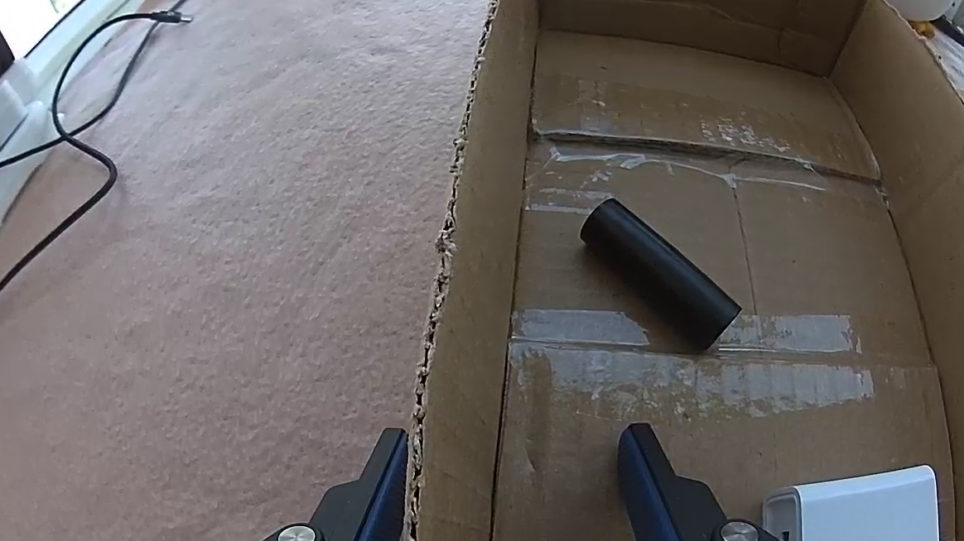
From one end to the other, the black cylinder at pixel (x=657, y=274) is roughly 2 in.
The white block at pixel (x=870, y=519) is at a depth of 4 in.
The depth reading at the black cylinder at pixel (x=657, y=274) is 6 in.
